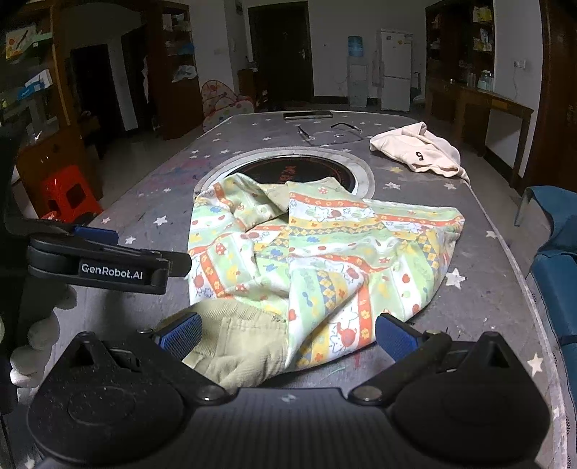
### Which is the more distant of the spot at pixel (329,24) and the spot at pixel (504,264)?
The spot at pixel (329,24)

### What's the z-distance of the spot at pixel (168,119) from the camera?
About 3.26 metres

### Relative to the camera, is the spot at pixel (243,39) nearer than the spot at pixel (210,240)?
No

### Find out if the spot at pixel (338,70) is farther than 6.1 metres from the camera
No

